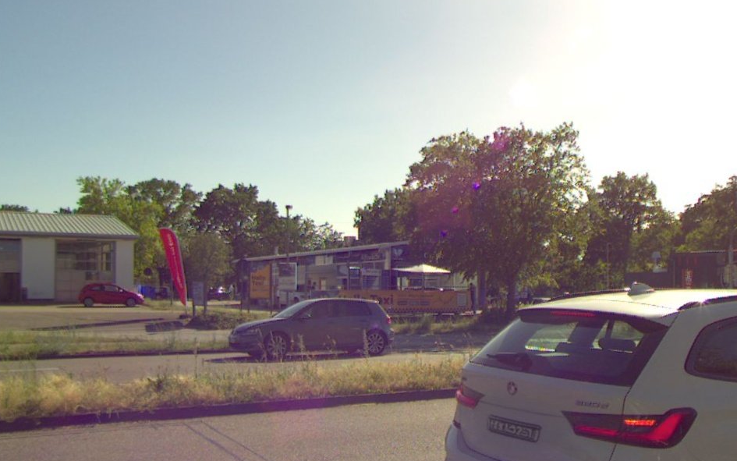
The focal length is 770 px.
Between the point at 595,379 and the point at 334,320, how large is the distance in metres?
16.0

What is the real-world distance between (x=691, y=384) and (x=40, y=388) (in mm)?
6899

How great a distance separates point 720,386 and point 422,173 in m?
29.1

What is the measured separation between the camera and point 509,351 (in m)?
3.85

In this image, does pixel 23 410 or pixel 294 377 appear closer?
pixel 23 410

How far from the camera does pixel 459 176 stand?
30.8m

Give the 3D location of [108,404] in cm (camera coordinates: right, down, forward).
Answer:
(-276, 178, 823)

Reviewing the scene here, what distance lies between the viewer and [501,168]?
106 feet

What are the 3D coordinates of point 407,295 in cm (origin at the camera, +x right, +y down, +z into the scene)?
(190, 295, 3614)

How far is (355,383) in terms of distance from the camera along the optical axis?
31.8 ft

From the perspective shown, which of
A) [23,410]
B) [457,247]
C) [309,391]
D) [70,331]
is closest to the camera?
[23,410]

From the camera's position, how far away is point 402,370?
10209 mm

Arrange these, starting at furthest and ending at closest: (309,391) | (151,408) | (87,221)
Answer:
(87,221)
(309,391)
(151,408)

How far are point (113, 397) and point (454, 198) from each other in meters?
23.5

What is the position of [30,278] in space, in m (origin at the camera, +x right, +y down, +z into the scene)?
(-22.76, 3.17, 52.94)

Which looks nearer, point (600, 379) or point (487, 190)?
point (600, 379)

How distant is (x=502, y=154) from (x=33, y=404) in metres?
27.7

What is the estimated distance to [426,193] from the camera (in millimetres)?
33948

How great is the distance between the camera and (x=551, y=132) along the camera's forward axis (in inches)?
1314

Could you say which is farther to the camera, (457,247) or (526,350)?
(457,247)

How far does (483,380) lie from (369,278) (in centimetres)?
3960

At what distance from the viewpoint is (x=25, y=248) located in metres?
52.9

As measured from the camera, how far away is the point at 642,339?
342 cm
